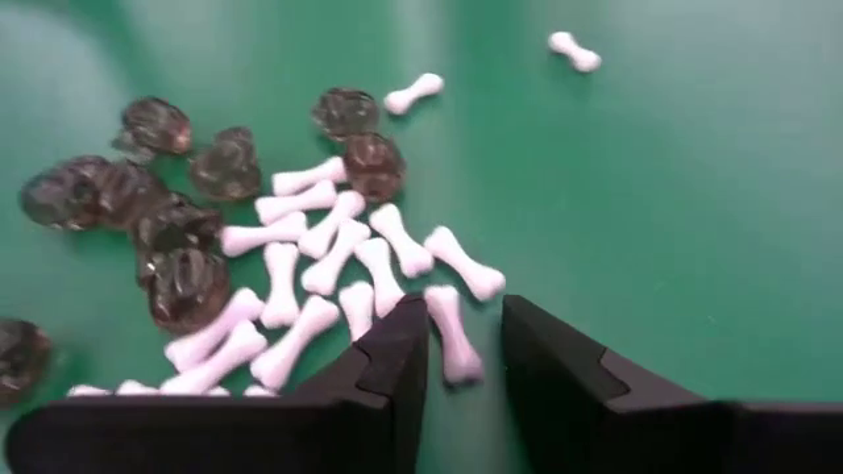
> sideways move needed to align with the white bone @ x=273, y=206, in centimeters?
5.7 cm left, more or less.
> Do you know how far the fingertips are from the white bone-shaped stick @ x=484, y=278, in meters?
It measures 0.012 m.
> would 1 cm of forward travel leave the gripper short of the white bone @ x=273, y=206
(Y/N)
Y
